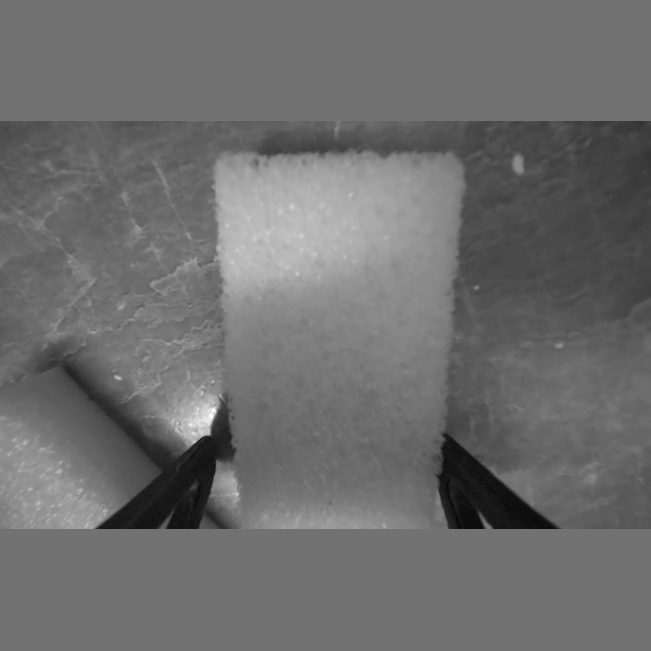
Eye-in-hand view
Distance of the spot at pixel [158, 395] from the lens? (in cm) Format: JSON {"estimate_cm": 9.2}
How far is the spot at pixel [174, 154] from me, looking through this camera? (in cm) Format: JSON {"estimate_cm": 7.7}
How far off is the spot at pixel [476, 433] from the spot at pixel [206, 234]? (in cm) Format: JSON {"estimate_cm": 13.0}
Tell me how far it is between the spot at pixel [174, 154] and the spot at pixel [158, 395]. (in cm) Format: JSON {"estimate_cm": 8.3}
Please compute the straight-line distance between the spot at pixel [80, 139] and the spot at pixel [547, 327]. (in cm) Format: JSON {"estimate_cm": 17.9}
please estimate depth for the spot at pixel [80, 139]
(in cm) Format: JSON {"estimate_cm": 7.6}
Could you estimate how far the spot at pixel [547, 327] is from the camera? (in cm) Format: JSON {"estimate_cm": 8.8}
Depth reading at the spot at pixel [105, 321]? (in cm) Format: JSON {"estimate_cm": 8.7}
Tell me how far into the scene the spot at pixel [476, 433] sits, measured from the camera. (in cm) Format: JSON {"estimate_cm": 9.6}
